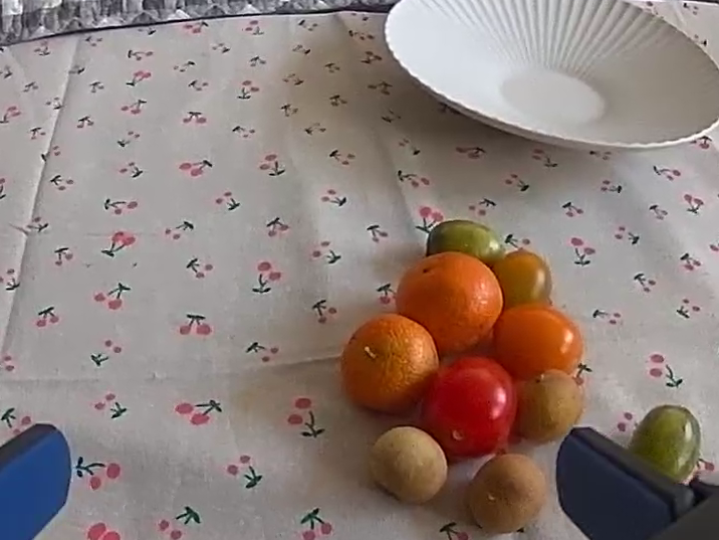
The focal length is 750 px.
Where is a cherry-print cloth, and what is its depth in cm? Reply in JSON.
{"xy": [136, 240], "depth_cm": 36.8}
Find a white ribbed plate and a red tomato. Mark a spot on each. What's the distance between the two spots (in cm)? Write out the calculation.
White ribbed plate: at (537, 59), depth ≈ 48.3 cm
Red tomato: at (471, 399), depth ≈ 26.3 cm
Offset in the image plane ≈ 20.9 cm
Depth offset = 48.3 − 26.3 = 22.0 cm
Distance = √(offset in the image plane² + depth offset²) = √(20.9² + 22.0²) = 30.3 cm
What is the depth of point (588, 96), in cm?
45.7
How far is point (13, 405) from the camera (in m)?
0.291
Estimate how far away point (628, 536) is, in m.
0.105
